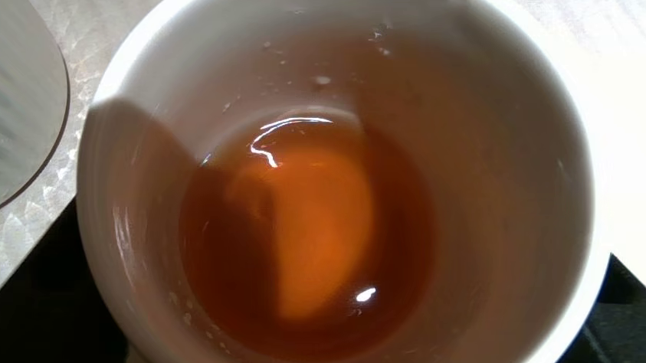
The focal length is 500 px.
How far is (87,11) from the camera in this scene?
19.9cm

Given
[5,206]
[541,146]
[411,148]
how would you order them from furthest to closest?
[5,206]
[411,148]
[541,146]

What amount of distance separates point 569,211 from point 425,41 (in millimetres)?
44

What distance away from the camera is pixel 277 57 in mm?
118

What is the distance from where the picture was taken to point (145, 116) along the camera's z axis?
95 mm

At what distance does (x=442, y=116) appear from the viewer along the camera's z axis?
4.85 inches

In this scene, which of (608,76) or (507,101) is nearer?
(507,101)

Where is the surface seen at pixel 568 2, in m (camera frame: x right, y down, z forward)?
(0.106, -0.078, 0.226)

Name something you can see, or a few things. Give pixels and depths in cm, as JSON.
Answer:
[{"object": "small white cup", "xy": [516, 119], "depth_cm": 10.7}]

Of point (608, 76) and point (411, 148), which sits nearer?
point (411, 148)

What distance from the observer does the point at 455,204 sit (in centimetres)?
12.8

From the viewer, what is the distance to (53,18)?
19.6cm

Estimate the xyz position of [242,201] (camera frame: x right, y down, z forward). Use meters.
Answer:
(-0.023, 0.006, 0.141)

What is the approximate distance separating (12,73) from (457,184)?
12.9 cm

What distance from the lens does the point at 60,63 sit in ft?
0.574

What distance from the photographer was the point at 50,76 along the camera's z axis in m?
0.161

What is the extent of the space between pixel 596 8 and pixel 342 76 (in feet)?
0.517
